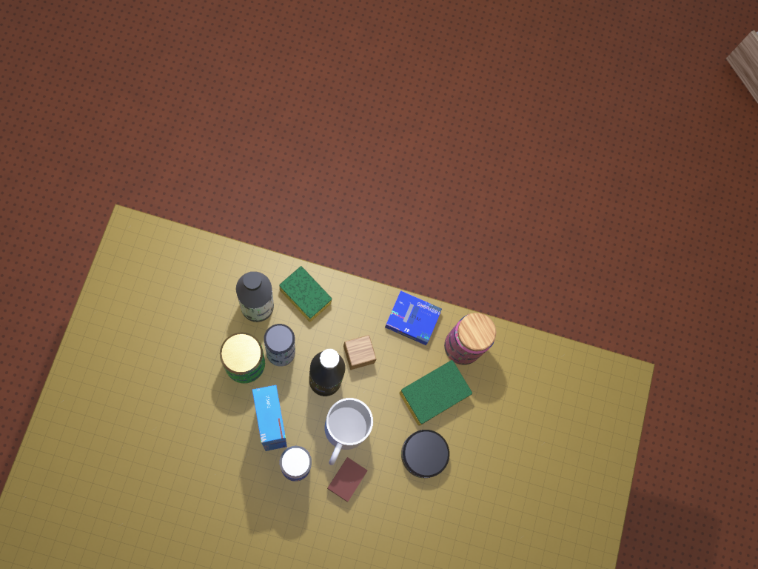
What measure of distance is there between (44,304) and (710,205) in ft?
6.103

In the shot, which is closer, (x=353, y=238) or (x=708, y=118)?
(x=353, y=238)

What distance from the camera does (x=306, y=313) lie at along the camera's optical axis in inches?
62.33

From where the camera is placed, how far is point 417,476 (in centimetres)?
153.2

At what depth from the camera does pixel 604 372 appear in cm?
164.3

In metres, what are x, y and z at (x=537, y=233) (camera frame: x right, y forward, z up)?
(0.442, 2.408, 0.142)

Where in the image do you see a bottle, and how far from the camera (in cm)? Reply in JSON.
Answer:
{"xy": [255, 296], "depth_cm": 146.6}

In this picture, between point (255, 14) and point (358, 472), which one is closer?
point (358, 472)

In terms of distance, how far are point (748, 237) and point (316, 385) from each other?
5.080 feet

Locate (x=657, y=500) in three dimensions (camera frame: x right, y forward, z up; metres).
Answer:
(0.727, 2.246, -0.563)

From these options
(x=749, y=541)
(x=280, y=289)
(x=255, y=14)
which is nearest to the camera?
(x=280, y=289)

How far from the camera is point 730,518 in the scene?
225.1cm

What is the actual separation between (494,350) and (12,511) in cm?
90.4

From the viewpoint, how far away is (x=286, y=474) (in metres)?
1.413

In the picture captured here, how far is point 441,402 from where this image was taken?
5.121ft

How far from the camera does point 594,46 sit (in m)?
2.580

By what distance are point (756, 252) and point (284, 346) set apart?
1.595 meters

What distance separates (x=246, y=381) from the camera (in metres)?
1.555
